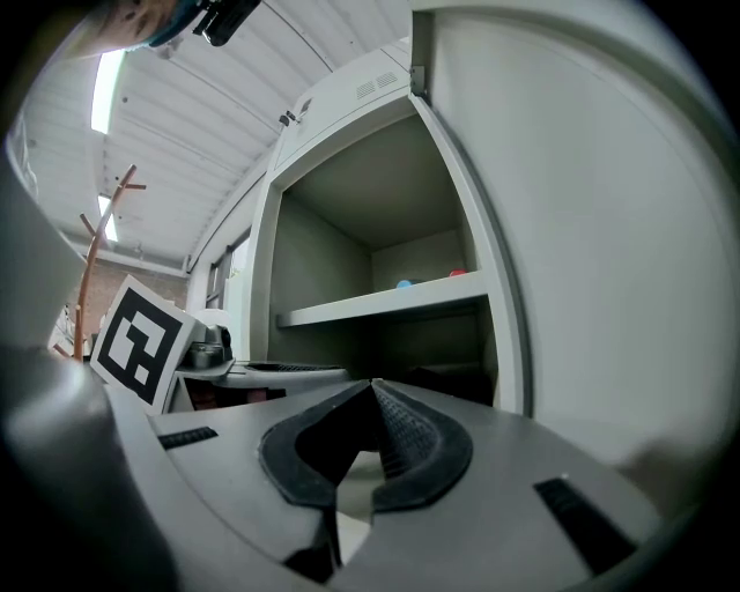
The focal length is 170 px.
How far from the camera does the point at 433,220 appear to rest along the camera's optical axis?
433mm

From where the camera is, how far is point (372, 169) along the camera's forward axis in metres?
0.259

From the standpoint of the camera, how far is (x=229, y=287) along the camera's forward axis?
2.152 meters

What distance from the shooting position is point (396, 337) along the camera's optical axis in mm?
527

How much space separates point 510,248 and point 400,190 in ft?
0.986

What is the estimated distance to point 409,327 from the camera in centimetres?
51.3

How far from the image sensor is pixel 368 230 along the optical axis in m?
0.465

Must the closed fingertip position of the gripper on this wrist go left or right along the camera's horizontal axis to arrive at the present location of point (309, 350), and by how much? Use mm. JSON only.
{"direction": "left", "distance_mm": 99}

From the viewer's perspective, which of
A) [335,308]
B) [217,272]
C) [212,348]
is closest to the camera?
[212,348]

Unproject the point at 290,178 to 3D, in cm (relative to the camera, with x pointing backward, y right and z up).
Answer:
(-23.6, -13.0, 18.6)

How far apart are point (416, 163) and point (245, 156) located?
2.143 meters

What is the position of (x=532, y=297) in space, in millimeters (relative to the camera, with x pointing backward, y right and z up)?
(-70, 81, -2)

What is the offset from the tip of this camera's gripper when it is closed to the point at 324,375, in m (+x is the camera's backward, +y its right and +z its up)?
(-0.023, -0.031, -0.012)

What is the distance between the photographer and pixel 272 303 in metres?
0.237

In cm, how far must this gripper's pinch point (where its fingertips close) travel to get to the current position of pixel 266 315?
16.8

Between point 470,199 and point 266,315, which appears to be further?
point 266,315

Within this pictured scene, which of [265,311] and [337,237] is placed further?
[337,237]

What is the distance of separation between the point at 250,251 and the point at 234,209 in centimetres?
240.1

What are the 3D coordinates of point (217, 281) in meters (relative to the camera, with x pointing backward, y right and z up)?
(-2.586, -2.811, 0.233)

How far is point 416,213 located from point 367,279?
0.804ft

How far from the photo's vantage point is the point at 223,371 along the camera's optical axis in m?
0.095

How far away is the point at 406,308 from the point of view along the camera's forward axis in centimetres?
15.9

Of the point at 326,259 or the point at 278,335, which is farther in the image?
the point at 326,259

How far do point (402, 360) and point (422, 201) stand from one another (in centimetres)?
43.4

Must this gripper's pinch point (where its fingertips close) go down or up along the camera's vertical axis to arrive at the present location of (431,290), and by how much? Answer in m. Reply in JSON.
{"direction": "up", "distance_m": 0.056}

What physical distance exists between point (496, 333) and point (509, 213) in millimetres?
67

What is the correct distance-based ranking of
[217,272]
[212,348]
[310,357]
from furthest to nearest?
[217,272] > [310,357] > [212,348]
